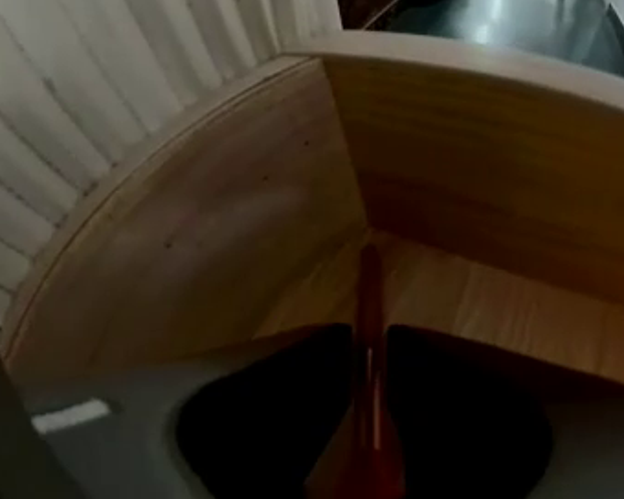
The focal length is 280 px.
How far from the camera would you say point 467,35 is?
1.068m

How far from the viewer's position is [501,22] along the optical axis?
1055mm

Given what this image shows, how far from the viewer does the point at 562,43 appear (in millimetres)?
868

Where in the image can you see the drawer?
(571,208)

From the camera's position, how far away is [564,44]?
0.859 m

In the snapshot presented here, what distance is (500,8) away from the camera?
1.126 meters

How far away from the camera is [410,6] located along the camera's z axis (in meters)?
1.299

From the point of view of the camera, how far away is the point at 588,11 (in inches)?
35.52

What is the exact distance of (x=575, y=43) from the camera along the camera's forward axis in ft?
2.751
